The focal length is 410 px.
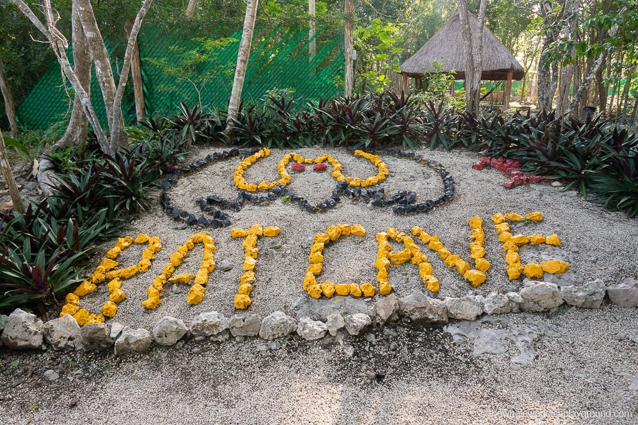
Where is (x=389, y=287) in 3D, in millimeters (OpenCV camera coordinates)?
(508, 538, 2926)

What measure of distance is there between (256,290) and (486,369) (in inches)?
64.6

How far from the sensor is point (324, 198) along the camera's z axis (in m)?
4.44

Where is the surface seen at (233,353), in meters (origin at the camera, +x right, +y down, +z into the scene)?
(-0.53, 0.87, 2.51)

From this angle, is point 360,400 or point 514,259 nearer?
point 360,400

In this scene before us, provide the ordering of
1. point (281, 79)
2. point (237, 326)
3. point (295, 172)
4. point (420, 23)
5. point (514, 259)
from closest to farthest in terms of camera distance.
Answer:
1. point (237, 326)
2. point (514, 259)
3. point (295, 172)
4. point (281, 79)
5. point (420, 23)

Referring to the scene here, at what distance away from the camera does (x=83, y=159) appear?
17.5 feet

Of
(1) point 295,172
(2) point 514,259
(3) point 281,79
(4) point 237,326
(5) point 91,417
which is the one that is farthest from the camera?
(3) point 281,79

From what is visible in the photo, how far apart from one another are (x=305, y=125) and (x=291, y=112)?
0.51 metres

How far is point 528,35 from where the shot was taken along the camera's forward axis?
13.1 meters

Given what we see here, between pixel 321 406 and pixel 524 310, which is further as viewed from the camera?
pixel 524 310

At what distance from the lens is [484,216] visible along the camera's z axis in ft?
12.7

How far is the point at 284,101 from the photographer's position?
6.44 m

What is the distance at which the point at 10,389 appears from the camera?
235cm

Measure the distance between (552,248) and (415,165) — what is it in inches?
87.9

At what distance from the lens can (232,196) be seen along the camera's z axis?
15.2ft

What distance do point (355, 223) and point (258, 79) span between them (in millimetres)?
5831

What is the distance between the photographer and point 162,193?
4.54 metres

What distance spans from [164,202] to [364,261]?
90.9 inches

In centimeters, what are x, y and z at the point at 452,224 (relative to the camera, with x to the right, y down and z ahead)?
(125, 11, 381)

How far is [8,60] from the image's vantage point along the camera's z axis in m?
7.78

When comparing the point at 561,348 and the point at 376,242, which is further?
the point at 376,242

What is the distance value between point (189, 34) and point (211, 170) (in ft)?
15.1
